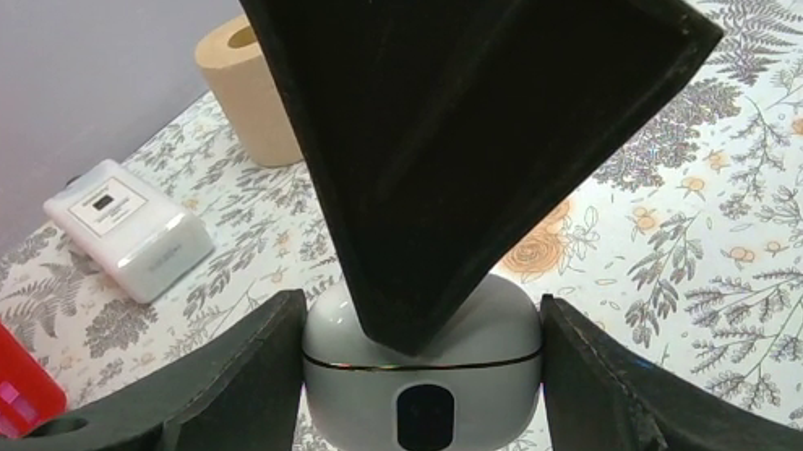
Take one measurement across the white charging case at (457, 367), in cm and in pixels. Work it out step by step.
Actual span ≈ 5.0 cm
Edges: (305, 376), (541, 363)
Span in the image = √((541 − 305)² + (376 − 363)²) = 236 px
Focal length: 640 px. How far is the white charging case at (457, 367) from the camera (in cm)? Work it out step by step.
Depth = focal length × actual span / span in the image = 640 × 5.0 / 236 = 13.6 cm
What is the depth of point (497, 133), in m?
0.10
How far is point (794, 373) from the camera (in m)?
0.32
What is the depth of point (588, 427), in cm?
10.1
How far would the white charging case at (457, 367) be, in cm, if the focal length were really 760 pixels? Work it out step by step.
Depth = focal length × actual span / span in the image = 760 × 5.0 / 236 = 16.1 cm
